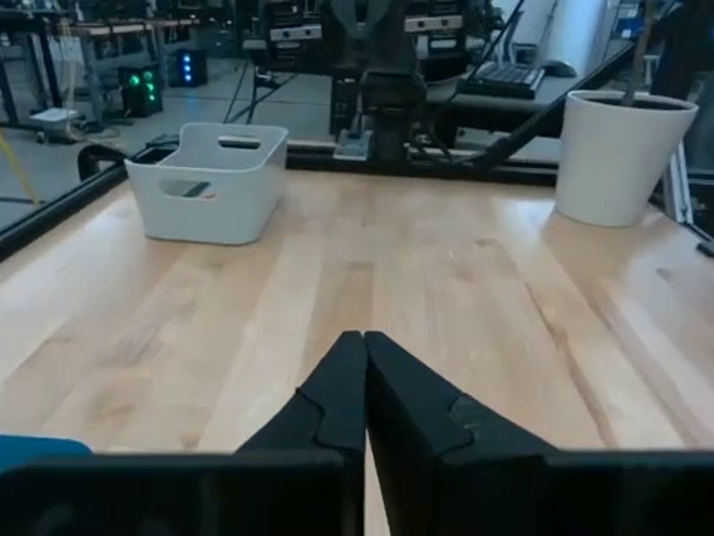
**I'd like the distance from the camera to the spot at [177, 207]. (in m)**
0.46 m.

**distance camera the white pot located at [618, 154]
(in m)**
0.56 m.

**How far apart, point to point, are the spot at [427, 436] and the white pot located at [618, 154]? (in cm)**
59 cm.

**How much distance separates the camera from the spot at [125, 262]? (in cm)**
45 cm.

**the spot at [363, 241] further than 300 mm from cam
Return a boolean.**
True

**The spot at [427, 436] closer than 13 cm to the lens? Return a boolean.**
True

